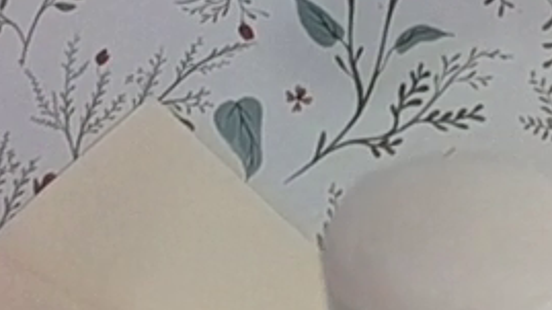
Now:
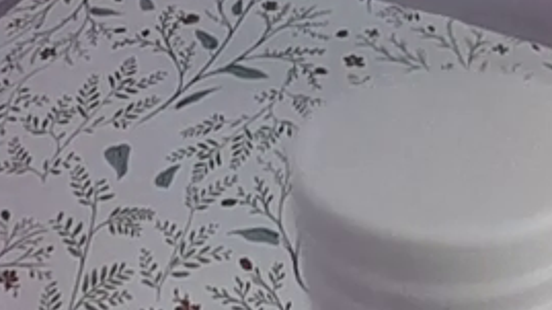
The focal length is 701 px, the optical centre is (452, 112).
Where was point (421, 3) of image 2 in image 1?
out of view
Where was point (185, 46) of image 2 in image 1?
out of view
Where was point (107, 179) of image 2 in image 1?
out of view
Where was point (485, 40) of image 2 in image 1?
out of view
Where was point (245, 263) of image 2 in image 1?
out of view
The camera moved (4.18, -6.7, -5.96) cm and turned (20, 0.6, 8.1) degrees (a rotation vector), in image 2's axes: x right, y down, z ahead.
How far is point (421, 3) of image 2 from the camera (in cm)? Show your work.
Same point in image 1: out of view, so can't triangulate
Depth ≈ 72.0 cm
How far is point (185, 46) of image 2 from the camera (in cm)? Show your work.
Same point in image 1: out of view, so can't triangulate
Depth ≈ 54.2 cm
